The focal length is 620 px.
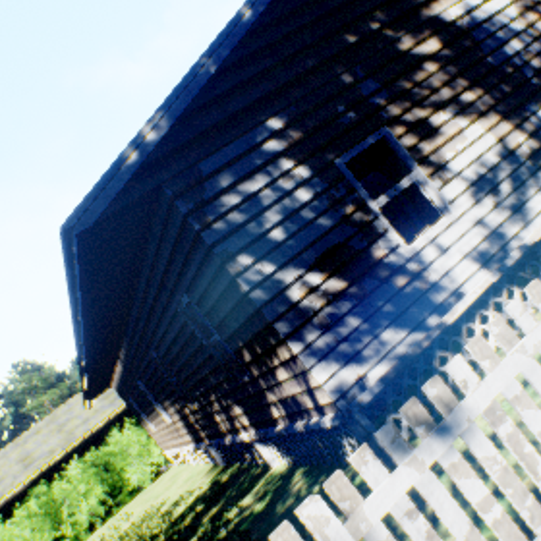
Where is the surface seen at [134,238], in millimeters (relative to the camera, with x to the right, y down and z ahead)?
(-1844, -429, 8647)

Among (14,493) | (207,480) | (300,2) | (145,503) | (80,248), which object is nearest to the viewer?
(80,248)

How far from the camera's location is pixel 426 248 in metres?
8.15

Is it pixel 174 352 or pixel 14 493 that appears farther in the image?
pixel 14 493

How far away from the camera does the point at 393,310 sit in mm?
7755

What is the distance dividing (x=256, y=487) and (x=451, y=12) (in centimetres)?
884

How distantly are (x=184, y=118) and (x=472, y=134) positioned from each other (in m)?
4.17

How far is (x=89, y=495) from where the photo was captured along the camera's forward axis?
85.0 feet

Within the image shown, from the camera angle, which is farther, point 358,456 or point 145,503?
point 145,503

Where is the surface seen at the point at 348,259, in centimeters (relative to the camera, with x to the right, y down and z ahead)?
(101, -13, 780)

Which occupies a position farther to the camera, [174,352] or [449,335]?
[174,352]

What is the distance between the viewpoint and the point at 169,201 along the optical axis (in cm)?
756

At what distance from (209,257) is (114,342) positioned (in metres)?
9.05

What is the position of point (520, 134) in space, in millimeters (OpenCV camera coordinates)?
(3801, -2059, 9184)

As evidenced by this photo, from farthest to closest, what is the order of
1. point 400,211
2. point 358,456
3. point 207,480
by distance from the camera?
1. point 400,211
2. point 207,480
3. point 358,456

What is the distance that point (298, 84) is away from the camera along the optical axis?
8366 mm

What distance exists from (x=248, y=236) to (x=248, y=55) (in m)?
2.54

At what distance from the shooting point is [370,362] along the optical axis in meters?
7.47

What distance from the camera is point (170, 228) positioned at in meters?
8.09

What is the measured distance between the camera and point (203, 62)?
7.36 meters

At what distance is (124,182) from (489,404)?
15.4 ft

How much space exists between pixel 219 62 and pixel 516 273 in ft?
16.1

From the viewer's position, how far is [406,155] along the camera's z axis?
849 cm
